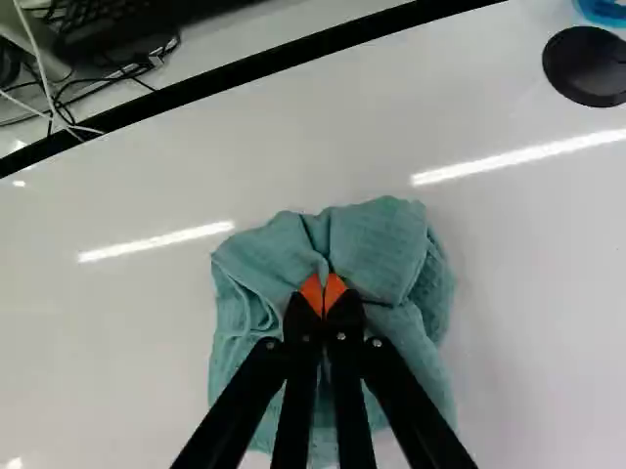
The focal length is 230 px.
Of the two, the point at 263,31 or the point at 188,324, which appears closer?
the point at 188,324

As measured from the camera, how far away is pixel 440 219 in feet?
0.68

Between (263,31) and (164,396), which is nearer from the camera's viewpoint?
(164,396)

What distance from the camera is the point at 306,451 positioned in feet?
0.26

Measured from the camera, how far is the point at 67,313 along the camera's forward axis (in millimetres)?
255

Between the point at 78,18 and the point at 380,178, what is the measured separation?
0.42m

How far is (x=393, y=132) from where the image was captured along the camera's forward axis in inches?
8.91

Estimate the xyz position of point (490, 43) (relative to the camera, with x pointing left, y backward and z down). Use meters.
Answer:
(-0.167, -0.224, -0.198)

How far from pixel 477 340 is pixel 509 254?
76 mm

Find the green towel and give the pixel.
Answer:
(376, 245)

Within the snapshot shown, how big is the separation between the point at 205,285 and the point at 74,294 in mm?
164

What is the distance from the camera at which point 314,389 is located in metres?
0.10

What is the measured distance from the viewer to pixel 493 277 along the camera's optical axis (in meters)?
0.19

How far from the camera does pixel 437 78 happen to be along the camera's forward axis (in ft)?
0.74

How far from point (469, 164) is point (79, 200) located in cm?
43.0

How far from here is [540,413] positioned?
0.571 feet

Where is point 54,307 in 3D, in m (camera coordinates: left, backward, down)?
(0.306, -0.258, 0.073)

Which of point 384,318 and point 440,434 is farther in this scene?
point 384,318
